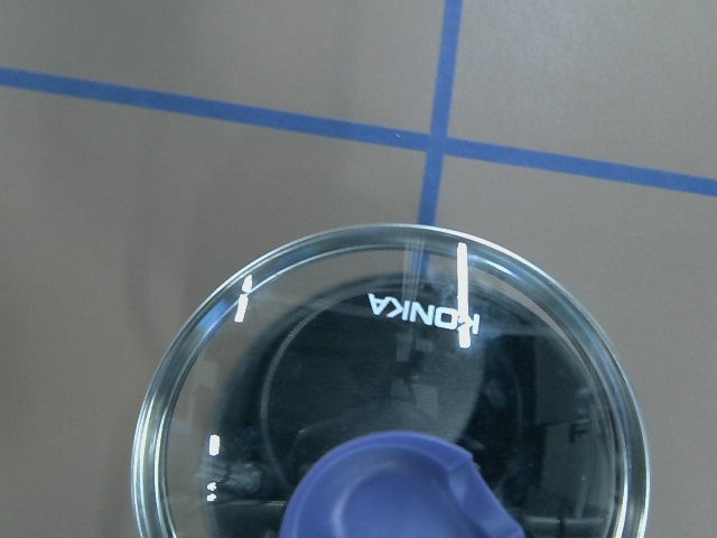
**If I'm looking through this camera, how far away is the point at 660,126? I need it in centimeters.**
30.0 cm, roughly.

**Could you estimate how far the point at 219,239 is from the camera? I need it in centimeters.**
Its depth is about 29.5 cm.

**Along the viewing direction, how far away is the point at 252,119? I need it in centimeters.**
About 29.2 cm.

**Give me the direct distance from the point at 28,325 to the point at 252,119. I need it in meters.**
Approximately 0.172 m.

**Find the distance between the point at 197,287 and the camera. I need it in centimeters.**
Roughly 29.6 cm from the viewpoint.

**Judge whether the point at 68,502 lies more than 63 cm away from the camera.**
no

